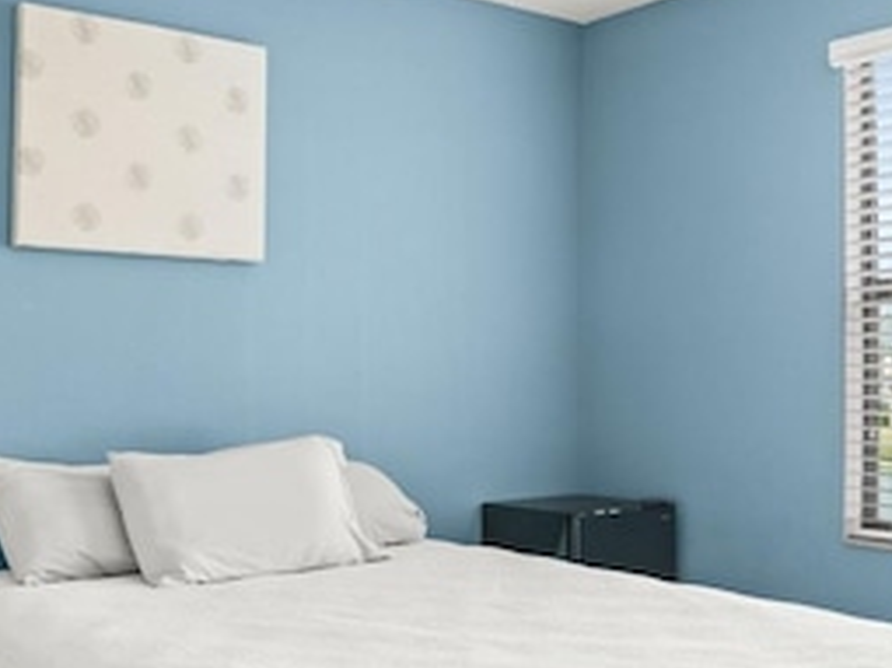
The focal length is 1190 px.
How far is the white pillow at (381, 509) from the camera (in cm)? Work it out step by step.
Edge pixels: (347, 459), (419, 541)
Physical size ~ 33.8 cm
Size in the image = sqrt((419 - 347)**2 + (541 - 459)**2) = 109 px
Distance = focal length * physical size / size in the image = 1190 * 33.8 / 109 = 369.0 cm
